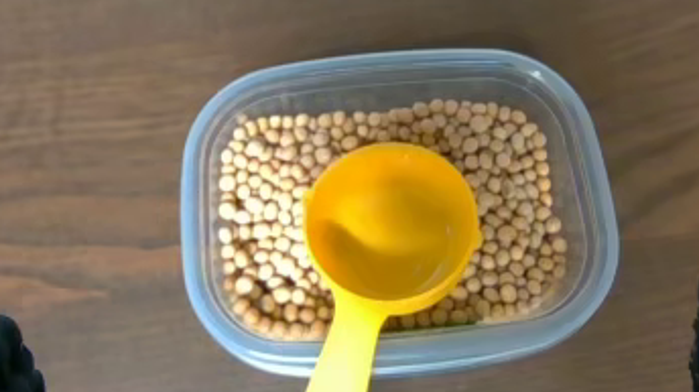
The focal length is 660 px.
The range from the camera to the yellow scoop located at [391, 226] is 254 mm.
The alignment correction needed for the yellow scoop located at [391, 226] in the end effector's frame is 18 mm to the right and 68 mm down.
